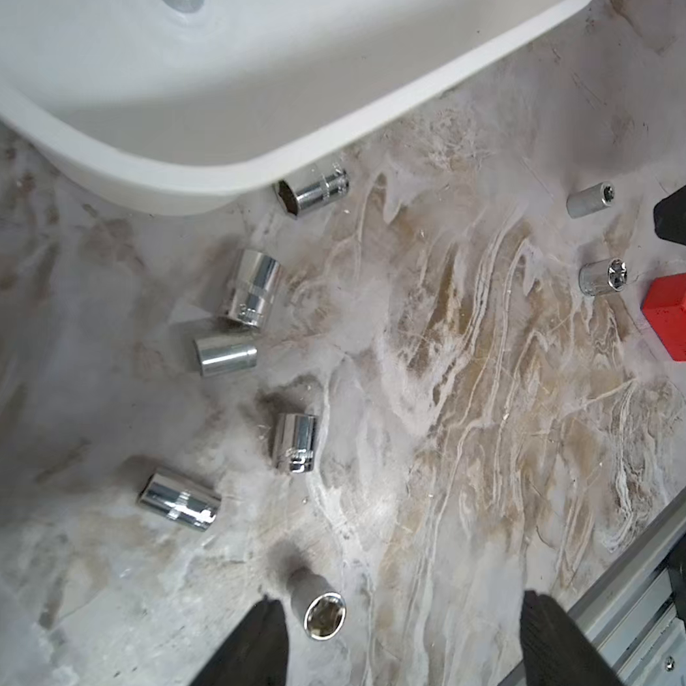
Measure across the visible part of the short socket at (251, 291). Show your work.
Actual size: about 2.6 cm
Edges: (240, 323), (265, 253)
Apparent size = sqrt((265 - 240)^2 + (323 - 253)^2) = 74 px
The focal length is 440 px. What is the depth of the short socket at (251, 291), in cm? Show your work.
Depth = focal length * actual size / apparent size = 440 * 2.6 / 74 = 15.5 cm
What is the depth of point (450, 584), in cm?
22.7
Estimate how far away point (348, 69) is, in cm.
19.1
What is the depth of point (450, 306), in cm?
22.5
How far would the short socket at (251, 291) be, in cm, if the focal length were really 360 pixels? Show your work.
Depth = focal length * actual size / apparent size = 360 * 2.6 / 74 = 12.6 cm
